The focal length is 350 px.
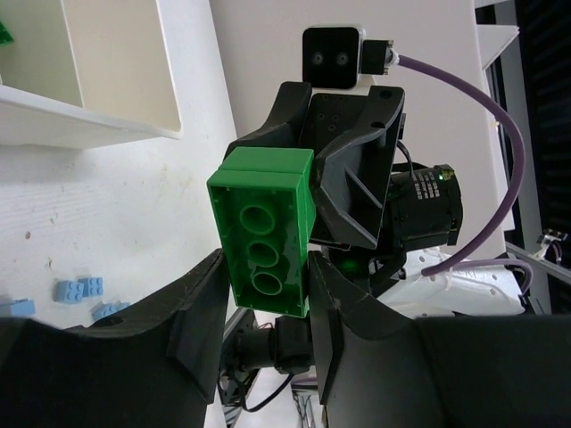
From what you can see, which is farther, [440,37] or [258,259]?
[440,37]

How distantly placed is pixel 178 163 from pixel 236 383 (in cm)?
34.0

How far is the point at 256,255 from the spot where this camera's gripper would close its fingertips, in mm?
12

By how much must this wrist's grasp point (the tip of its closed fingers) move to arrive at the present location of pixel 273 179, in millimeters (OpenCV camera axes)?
(1, -29, -31)

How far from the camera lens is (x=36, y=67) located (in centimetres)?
23.4

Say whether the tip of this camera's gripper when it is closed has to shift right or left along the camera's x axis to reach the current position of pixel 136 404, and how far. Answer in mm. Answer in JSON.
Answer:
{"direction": "left", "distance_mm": 20}

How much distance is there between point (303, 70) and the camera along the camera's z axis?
0.26 meters

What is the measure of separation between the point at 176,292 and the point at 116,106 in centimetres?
27.8

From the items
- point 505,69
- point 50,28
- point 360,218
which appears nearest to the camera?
point 360,218

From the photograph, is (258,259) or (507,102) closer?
(258,259)

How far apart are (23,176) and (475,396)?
0.31 metres

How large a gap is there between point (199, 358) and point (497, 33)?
160.1 cm

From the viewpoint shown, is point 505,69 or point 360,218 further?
point 505,69

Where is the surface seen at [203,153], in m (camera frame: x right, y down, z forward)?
(-0.140, -0.109, 0.584)

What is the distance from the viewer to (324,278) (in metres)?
0.11

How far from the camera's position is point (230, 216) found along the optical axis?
0.437ft

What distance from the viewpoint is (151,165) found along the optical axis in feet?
1.38

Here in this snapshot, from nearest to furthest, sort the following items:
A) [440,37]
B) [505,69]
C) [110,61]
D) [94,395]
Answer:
[94,395], [110,61], [440,37], [505,69]

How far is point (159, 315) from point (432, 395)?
0.200ft

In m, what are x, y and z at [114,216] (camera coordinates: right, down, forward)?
(-0.171, -0.003, 0.343)

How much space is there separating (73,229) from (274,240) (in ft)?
0.77

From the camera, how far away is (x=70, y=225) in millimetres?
287

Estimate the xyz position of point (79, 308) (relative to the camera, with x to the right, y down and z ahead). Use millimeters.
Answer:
(-170, 74, 284)

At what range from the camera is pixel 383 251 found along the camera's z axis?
309 mm

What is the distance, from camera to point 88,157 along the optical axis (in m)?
0.32

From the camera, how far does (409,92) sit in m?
0.75

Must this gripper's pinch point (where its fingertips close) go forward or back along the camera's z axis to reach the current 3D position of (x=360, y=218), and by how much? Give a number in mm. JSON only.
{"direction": "forward", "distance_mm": 42}
